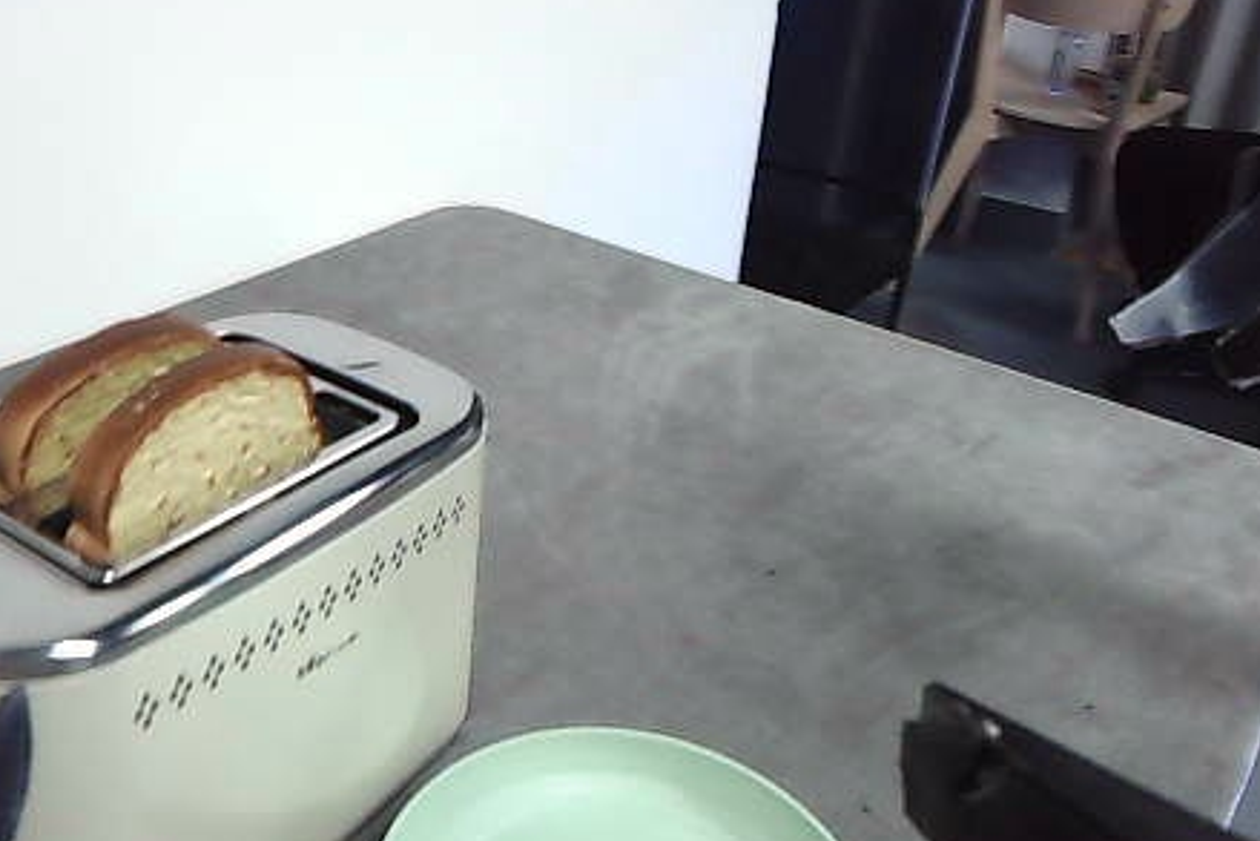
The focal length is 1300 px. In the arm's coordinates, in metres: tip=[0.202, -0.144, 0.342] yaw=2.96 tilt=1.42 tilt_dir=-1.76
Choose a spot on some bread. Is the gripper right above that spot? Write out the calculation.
Bread: pixel (202, 449)
Spot straight below the gripper: below the image
Error right in the image ≈ -0.090 m
Error up in the image ≈ 0.285 m
Image right, in the arm's axes = (cos(yaw), sin(yaw)) = (cos(2.96), sin(2.96)) = (-0.984, 0.181)
Image up, in the arm's axes = (-sin(yaw), cos(yaw)) = (-0.181, -0.984)
Move = error right * image right + error up * image up = -0.090 * (-0.984, 0.181) + 0.285 * (-0.181, -0.984) = (0.037, -0.297) m
Target = tip + move = (0.202, -0.144) + (0.037, -0.297) = (0.239, -0.441) m
Distance to move = sqrt(0.037^2 + (-0.297)^2) = 0.299 m
Lined up (within 0.02 m)? 0.299 >= 0.02, so no
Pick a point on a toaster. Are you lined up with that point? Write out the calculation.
Toaster: pixel (228, 698)
Spot straight below the gripper: below the image
Error right in the image ≈ -0.080 m
Error up in the image ≈ 0.246 m
Image right, in the arm's axes = (cos(yaw), sin(yaw)) = (cos(2.96), sin(2.96)) = (-0.984, 0.181)
Image up, in the arm's axes = (-sin(yaw), cos(yaw)) = (-0.181, -0.984)
Move = error right * image right + error up * image up = -0.080 * (-0.984, 0.181) + 0.246 * (-0.181, -0.984) = (0.034, -0.257) m
Target = tip + move = (0.202, -0.144) + (0.034, -0.257) = (0.236, -0.401) m
Distance to move = sqrt(0.034^2 + (-0.257)^2) = 0.259 m
Lined up (within 0.02 m)? 0.259 >= 0.02, so no
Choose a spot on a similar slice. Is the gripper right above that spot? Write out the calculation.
Similar slice: pixel (84, 388)
Spot straight below the gripper: below the image
Error right in the image ≈ -0.133 m
Error up in the image ≈ 0.306 m
Image right, in the arm's axes = (cos(yaw), sin(yaw)) = (cos(2.96), sin(2.96)) = (-0.984, 0.181)
Image up, in the arm's axes = (-sin(yaw), cos(yaw)) = (-0.181, -0.984)
Move = error right * image right + error up * image up = -0.133 * (-0.984, 0.181) + 0.306 * (-0.181, -0.984) = (0.075, -0.325) m
Target = tip + move = (0.202, -0.144) + (0.075, -0.325) = (0.277, -0.469) m
Distance to move = sqrt(0.075^2 + (-0.325)^2) = 0.334 m
Lined up (within 0.02 m)? 0.334 >= 0.02, so no
